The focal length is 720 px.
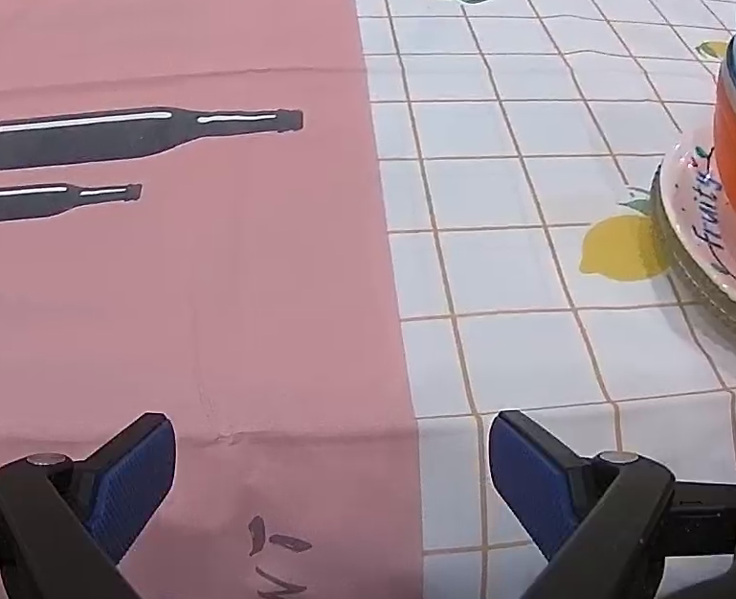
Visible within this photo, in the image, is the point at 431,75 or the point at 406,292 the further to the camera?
the point at 431,75

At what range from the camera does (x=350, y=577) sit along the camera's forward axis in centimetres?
20.8

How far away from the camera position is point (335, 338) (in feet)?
0.859

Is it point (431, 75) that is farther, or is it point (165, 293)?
point (431, 75)

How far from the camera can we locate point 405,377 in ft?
0.824

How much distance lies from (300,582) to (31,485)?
0.136 m

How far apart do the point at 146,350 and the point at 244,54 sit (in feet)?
0.681

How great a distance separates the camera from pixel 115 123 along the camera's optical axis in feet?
1.136

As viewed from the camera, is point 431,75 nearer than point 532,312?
No

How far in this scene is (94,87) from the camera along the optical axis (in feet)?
1.207

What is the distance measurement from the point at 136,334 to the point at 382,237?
0.107 m

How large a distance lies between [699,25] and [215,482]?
43.2cm

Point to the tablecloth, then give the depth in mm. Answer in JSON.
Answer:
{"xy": [157, 230], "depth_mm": 296}

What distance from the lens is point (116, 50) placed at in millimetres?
393

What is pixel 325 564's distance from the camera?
0.210 meters

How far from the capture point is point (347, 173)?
0.321 metres

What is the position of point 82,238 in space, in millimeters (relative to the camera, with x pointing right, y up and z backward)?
(-124, 26, -292)

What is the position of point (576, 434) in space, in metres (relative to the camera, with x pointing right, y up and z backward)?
(0.071, -0.046, -0.234)
